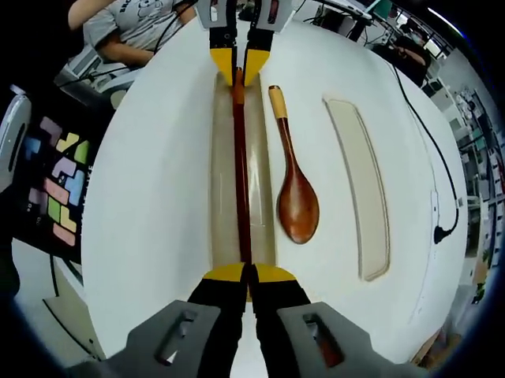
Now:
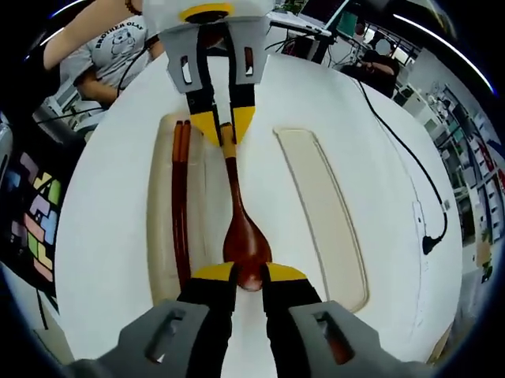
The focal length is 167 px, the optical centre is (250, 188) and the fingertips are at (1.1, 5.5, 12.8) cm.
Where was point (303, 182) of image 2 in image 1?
[348, 151]
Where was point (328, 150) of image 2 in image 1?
[368, 126]
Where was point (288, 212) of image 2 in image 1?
[335, 176]
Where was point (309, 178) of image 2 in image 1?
[353, 148]
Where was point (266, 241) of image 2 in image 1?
[316, 200]
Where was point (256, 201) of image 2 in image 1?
[308, 164]
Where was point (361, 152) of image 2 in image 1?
[394, 132]
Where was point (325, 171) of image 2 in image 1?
[365, 144]
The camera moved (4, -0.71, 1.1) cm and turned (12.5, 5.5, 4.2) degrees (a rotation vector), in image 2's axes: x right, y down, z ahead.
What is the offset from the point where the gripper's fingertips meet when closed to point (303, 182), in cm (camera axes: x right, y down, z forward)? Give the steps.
Match in image 1: (348, 151)
Lens distortion: too large to triangulate
Depth ≈ 17.5 cm
Right of the camera = (x - centre x) · depth / focal length = (303 - 250) · 17.5 / 167 = 5.6 cm
Down from the camera = (y - centre y) · depth / focal length = (182 - 188) · 17.5 / 167 = -0.6 cm
From the fingertips = (right, down, depth) - fingertips = (5.6, -0.6, 17.5) - (1.1, 5.5, 12.8) = (4.5, -6.1, 4.7) cm
Between the fingers? no
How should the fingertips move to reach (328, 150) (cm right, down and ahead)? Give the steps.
Match in image 1: (368, 126)
Lens distortion: too large to triangulate
Depth ≈ 20.3 cm
Right of the camera ≈ 10.5 cm
Down from the camera ≈ -5.0 cm
From the fingertips = (right, down, depth) - fingertips = (10.5, -5.0, 20.3) - (1.1, 5.5, 12.8) = (9.4, -10.5, 7.5) cm
Between the fingers? no
